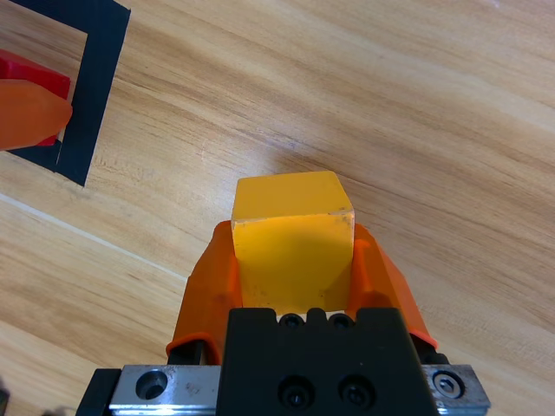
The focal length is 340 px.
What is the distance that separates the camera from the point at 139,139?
0.19m

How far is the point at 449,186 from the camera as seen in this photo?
17.7cm

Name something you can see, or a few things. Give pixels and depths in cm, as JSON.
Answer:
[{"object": "yellow cube", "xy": [293, 238], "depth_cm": 11.3}]

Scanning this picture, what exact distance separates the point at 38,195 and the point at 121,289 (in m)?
0.08

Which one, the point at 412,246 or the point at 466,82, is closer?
the point at 466,82

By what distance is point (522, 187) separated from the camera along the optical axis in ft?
0.57

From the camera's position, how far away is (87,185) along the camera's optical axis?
203 mm

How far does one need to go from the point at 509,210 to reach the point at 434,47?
92 millimetres

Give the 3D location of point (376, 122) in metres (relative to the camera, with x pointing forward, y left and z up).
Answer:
(0.174, -0.051, 0.047)

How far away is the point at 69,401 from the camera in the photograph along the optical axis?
24.7 cm

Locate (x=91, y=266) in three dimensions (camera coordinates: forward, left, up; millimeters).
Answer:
(216, 119, -33)

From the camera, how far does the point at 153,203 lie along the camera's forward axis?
7.89 inches

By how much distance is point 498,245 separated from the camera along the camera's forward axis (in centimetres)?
18.1

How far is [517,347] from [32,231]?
11.94 inches

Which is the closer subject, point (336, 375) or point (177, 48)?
point (336, 375)

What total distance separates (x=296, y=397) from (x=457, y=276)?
15.5 centimetres

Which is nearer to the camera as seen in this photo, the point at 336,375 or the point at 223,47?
the point at 336,375

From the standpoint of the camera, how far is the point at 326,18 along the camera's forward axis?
0.542ft
